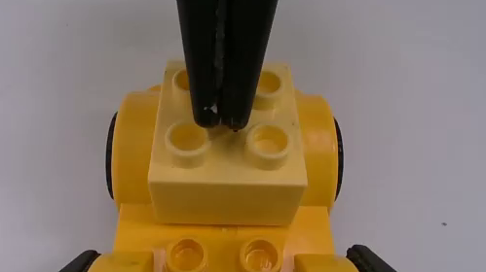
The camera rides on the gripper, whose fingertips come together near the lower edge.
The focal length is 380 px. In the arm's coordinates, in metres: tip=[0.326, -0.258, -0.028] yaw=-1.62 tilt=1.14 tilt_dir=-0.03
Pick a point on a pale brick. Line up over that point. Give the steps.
Pale brick: pixel (228, 197)
Going straight down, the gripper lands at: (223, 270)
Offset right in the picture ~ 0.003 m
Offset up in the picture ~ 0.007 m
Picture right, in the arm's axes = (cos(yaw), sin(yaw)) = (cos(-1.62), sin(-1.62)) = (-0.049, -0.999)
Picture up, in the arm's axes = (-sin(yaw), cos(yaw)) = (0.999, -0.049)
Move = offset right * picture right + offset up * picture up = 0.003 * (-0.049, -0.999) + 0.007 * (0.999, -0.049) = (0.007, -0.003) m
Goal = tip + move = (0.326, -0.258) + (0.007, -0.003) = (0.333, -0.261) m
Distance to move = sqrt(0.007**2 + (-0.003)**2) = 0.008 m
Already lined up (within 0.02 m)? 0.008 < 0.02, so yes
